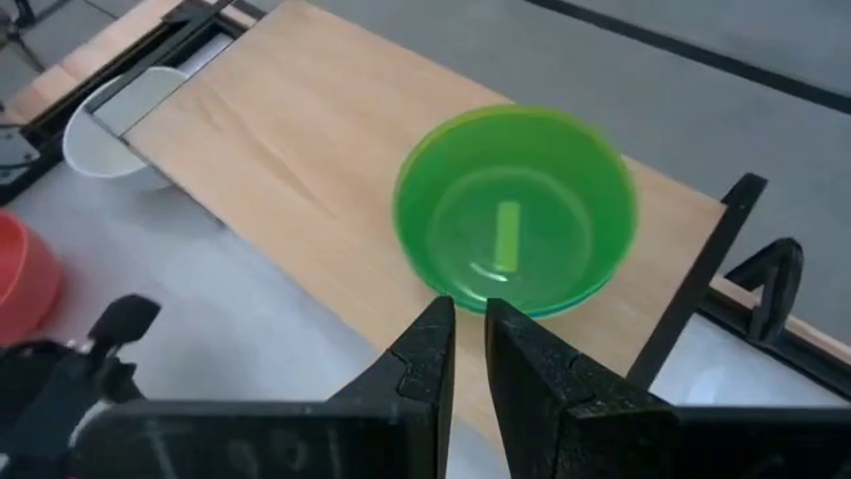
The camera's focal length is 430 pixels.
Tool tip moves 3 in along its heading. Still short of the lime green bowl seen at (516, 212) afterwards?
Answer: Yes
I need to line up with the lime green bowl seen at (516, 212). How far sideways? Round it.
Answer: The lateral shift required before the jaws line up with the lime green bowl seen at (516, 212) is 4 cm right.
